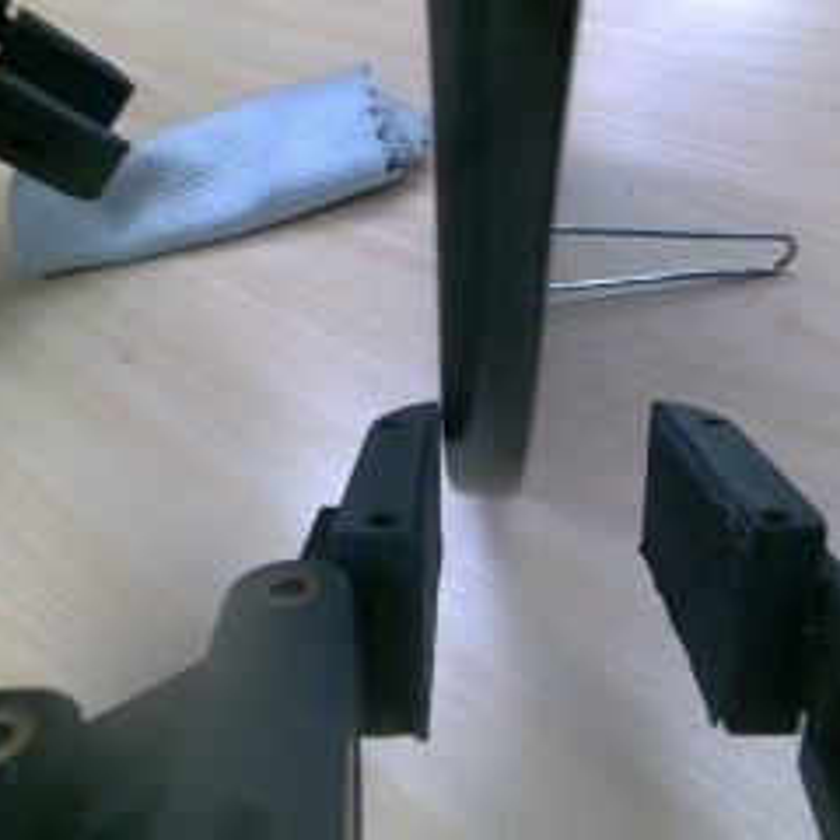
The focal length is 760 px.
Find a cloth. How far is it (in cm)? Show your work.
Pixel: (260, 162)
Edge pixels: (15, 243), (411, 111)
Apparent size = √((411 − 15)² + (243 − 111)²) = 417 px
Actual size ≈ 13.9 cm
Depth = focal length × actual size / apparent size = 760 × 13.9 / 417 = 25.3 cm
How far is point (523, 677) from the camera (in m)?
0.153
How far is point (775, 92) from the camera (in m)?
0.252
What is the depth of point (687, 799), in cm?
13.5
